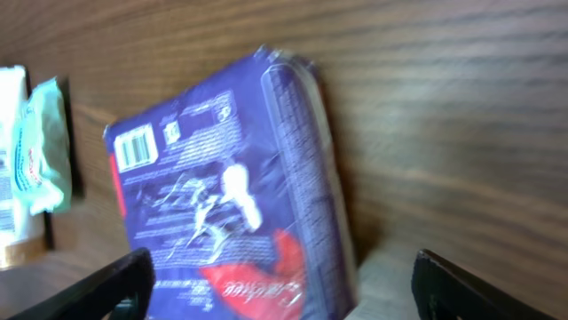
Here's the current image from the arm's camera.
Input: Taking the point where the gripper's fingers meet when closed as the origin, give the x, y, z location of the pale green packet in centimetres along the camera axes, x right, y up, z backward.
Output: (-21.9, 5.3, -16.4)
